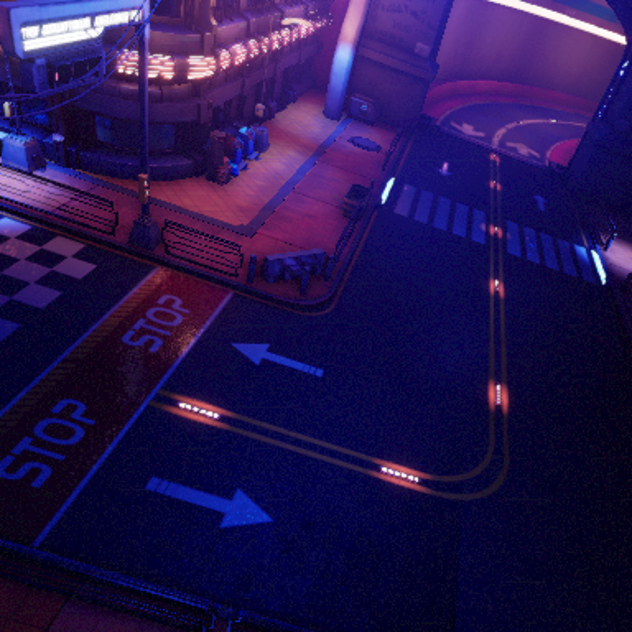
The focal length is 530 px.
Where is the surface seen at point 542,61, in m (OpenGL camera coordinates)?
(26.46, 28.66, -63.13)

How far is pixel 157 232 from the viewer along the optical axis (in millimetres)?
19928

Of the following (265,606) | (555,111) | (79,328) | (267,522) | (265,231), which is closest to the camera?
(265,606)

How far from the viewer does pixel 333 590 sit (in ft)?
34.8

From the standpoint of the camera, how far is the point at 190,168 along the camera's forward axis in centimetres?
2496

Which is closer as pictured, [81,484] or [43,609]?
[43,609]

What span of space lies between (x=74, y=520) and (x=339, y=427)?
22.2 ft

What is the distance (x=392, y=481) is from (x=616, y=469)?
793cm

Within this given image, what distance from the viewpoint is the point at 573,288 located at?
84.0ft

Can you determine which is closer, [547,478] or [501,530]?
[501,530]

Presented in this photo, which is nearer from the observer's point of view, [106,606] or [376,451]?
[106,606]

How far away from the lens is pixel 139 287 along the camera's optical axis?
59.6ft

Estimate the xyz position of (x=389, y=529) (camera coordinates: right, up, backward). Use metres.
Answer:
(1.80, -5.25, -12.12)

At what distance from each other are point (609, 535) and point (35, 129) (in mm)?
25241

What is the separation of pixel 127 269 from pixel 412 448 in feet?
36.6

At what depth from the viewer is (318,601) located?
1036cm

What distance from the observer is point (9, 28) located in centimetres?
1195

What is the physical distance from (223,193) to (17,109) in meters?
7.42

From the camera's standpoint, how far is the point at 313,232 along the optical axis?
23.6 meters

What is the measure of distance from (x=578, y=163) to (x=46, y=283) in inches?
1444

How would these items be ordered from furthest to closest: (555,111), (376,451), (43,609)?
(555,111), (376,451), (43,609)

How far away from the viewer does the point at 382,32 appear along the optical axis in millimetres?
37682

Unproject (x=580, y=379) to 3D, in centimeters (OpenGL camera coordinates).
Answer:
(1028, -248, -1915)
